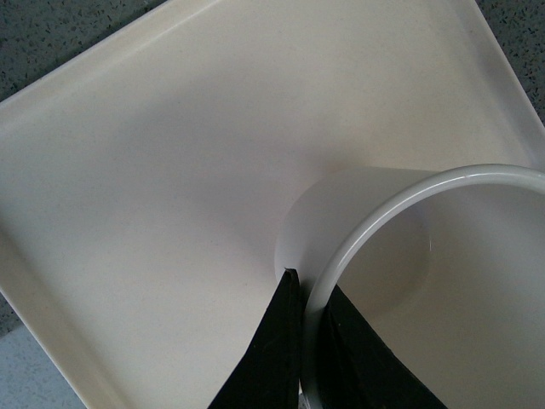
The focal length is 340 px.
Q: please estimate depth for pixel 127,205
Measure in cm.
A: Maybe 18.2 cm.
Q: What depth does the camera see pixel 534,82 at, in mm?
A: It's roughly 201 mm from the lens.
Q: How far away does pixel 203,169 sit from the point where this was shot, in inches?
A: Around 7.3 in.
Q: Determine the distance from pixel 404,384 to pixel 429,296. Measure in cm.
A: Approximately 11.7 cm.
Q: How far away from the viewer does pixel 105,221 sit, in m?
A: Around 0.181 m.
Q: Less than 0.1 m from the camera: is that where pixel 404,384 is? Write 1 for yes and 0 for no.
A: 1
